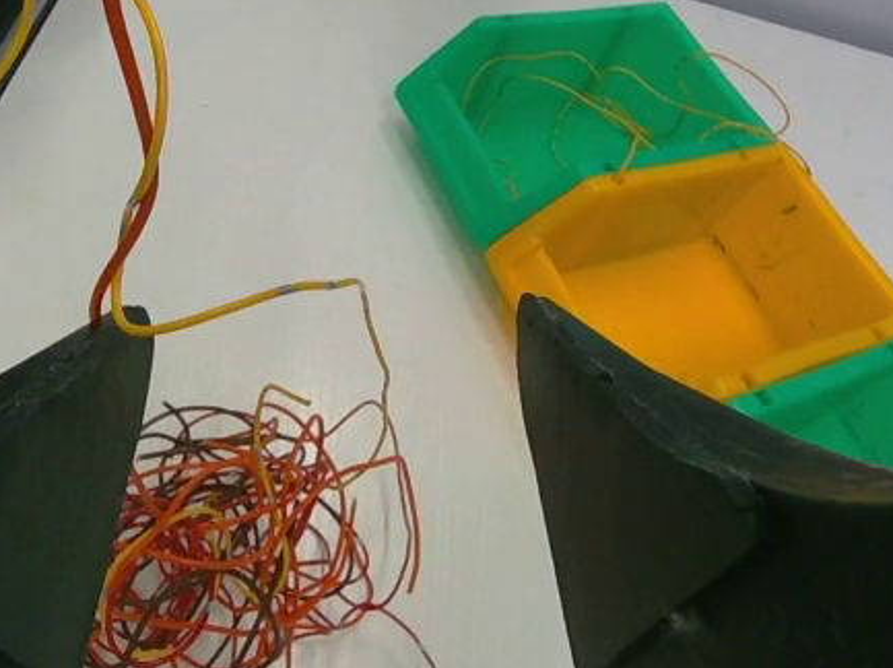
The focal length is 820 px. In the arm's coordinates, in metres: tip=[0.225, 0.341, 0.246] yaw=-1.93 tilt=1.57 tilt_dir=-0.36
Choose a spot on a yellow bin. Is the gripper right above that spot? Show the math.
Yellow bin: pixel (720, 269)
Going straight down, the gripper lands at: (195, 618)
Gap right in the picture ≈ 0.288 m
Gap up in the picture ≈ 0.210 m
Picture right, in the arm's axes = (cos(yaw), sin(yaw)) = (cos(-1.93), sin(-1.93)) = (-0.352, -0.936)
Picture up, in the arm's axes = (-sin(yaw), cos(yaw)) = (0.936, -0.352)
Move = gap right × picture right + gap up × picture up = 0.288 × (-0.352, -0.936) + 0.210 × (0.936, -0.352) = (0.095, -0.343) m
New position = tip + move = (0.225, 0.341) + (0.095, -0.343) = (0.320, -0.002) m
Distance to move = √(0.095² + (-0.343)²) = 0.356 m
Lined up (within 0.02 m)? 0.356 ≥ 0.02, so no
